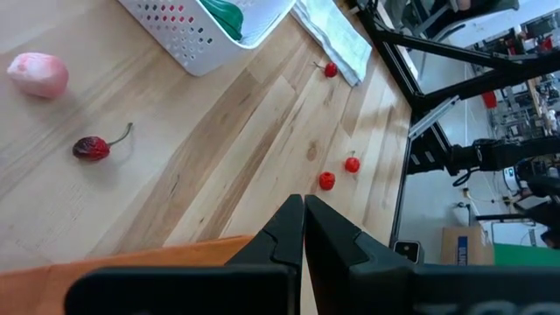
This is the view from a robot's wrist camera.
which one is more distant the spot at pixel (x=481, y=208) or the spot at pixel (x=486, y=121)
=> spot at pixel (x=486, y=121)
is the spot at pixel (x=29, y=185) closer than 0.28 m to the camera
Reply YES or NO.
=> YES.
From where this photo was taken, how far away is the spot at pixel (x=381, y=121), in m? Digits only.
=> 0.6
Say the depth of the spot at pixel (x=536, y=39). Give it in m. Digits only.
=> 3.7
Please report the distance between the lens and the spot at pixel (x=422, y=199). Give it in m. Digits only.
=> 3.0
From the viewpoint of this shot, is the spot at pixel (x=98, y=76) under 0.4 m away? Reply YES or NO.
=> YES.
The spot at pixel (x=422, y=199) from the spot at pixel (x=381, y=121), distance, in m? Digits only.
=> 2.8
